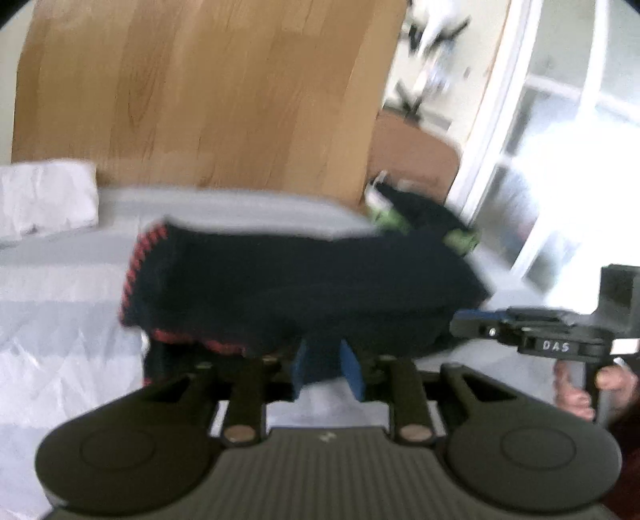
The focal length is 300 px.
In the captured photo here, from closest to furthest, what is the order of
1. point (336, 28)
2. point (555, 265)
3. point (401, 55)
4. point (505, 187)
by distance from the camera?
point (336, 28)
point (401, 55)
point (555, 265)
point (505, 187)

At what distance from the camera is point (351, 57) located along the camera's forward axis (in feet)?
1.622

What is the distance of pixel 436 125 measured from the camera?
2.257ft

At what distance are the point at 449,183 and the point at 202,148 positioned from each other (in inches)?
26.99

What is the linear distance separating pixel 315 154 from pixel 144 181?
14.02 inches

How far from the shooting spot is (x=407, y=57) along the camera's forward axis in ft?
1.771

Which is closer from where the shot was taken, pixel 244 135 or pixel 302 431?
pixel 302 431

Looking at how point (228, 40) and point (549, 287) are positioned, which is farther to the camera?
point (549, 287)

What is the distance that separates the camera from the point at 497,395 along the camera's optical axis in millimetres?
73

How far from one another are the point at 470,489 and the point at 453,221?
556 mm

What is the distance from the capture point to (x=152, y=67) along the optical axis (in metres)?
0.356

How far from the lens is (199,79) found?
1.346ft

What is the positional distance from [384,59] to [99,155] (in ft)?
2.028

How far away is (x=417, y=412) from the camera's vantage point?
0.066 meters

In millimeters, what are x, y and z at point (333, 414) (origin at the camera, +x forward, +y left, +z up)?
(189, -5, -94)

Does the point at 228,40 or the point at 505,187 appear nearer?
the point at 228,40

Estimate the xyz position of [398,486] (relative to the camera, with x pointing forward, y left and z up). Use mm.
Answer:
(43, -13, -38)

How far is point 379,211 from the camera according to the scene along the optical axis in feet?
1.820

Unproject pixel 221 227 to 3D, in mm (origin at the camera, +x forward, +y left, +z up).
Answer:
(390, 144, 69)

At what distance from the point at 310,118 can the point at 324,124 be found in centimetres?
3.5

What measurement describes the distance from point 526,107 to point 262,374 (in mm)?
963

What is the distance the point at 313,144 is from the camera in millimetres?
581

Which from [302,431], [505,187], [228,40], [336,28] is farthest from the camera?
[505,187]
